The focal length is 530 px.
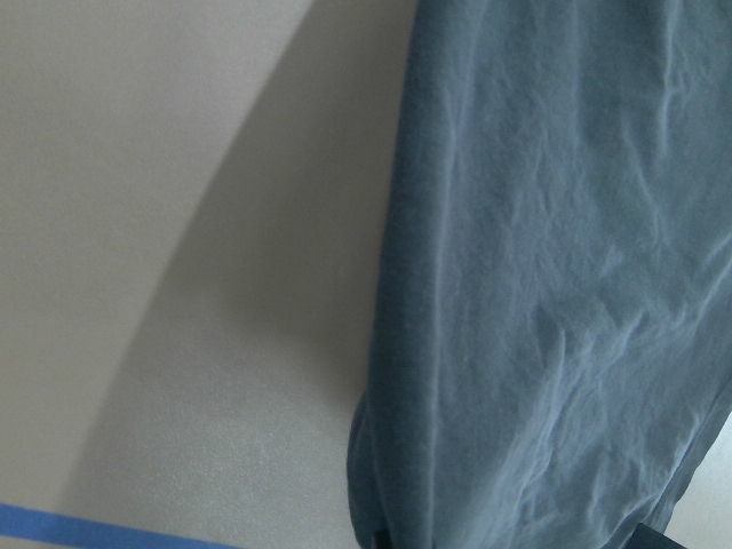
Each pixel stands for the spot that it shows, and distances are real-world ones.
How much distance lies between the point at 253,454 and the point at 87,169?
11.5cm

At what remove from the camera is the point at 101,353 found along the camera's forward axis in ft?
0.553

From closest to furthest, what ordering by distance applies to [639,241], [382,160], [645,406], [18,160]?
[18,160] → [382,160] → [639,241] → [645,406]

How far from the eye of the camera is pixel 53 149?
0.152m

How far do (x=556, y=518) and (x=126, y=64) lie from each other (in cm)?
30.6

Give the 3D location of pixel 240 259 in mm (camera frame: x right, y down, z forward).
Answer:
(-43, -6, 184)

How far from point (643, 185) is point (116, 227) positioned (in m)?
0.249

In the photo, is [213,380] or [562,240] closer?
[213,380]

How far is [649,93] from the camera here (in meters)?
0.263

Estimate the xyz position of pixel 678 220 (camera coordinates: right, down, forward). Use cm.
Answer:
(17.5, -3.2, 29.8)

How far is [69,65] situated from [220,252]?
6.9 centimetres

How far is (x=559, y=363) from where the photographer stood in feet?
0.859

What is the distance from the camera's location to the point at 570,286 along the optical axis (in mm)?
262

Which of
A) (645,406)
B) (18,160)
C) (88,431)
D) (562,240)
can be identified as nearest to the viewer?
(18,160)

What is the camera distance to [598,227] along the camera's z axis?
0.870ft

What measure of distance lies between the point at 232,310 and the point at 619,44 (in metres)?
0.217

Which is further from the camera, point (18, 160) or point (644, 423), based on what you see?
point (644, 423)

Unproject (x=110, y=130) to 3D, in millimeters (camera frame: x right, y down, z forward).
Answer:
(-76, -43, 157)

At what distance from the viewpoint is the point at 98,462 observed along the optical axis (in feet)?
0.575

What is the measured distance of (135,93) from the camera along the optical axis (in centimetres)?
15.8

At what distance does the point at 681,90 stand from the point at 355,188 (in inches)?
7.74

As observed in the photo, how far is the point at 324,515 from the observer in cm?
22.3

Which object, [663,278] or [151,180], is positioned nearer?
[151,180]
